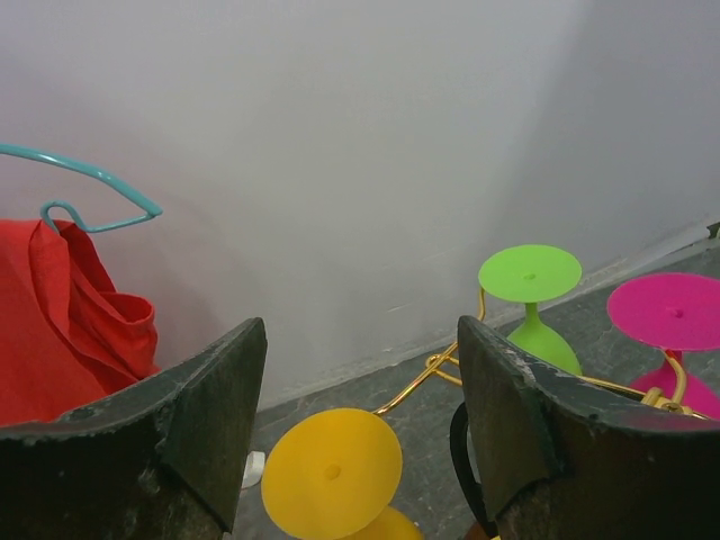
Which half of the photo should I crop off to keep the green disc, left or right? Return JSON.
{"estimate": "left"}
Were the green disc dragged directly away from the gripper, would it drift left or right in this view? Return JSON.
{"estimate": "right"}
